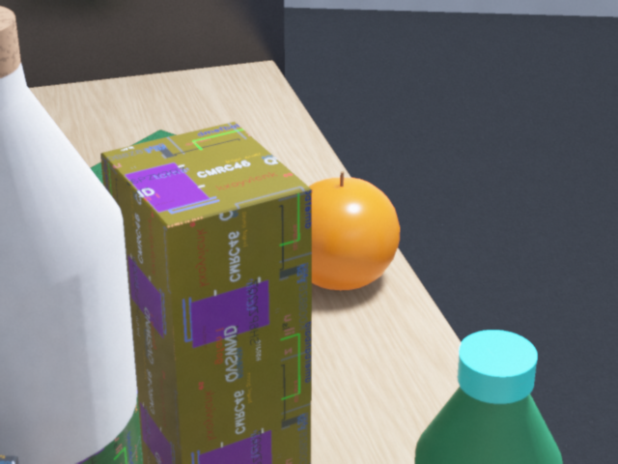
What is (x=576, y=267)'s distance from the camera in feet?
8.660

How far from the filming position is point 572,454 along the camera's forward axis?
84.35 inches

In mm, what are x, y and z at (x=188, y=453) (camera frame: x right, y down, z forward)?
(-55, 101, 592)

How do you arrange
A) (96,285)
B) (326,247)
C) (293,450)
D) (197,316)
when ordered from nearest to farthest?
(96,285), (197,316), (293,450), (326,247)

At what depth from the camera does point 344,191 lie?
821mm

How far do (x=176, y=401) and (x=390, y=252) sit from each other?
0.922 ft

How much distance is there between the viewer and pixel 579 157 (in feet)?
10.028

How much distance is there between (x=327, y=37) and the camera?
3689 mm

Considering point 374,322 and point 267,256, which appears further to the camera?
point 374,322

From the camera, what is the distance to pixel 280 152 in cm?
101.9

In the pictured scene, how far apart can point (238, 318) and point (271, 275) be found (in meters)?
0.024

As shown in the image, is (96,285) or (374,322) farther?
(374,322)

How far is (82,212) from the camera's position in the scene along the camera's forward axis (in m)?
0.442

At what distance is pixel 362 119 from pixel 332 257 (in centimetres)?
244.0

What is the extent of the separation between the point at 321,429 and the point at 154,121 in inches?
16.39

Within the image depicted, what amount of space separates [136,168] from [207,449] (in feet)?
0.436

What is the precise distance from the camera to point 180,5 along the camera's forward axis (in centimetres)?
112.4

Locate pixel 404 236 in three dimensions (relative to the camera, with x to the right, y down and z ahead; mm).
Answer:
(201, 9, 2744)

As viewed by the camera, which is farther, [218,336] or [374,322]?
[374,322]

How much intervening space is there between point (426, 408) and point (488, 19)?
3.177 m

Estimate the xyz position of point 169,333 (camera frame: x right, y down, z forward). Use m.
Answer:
(-0.060, 0.044, 0.560)

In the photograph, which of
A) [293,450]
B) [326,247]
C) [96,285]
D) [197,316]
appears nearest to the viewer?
[96,285]

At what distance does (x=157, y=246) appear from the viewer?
545 mm
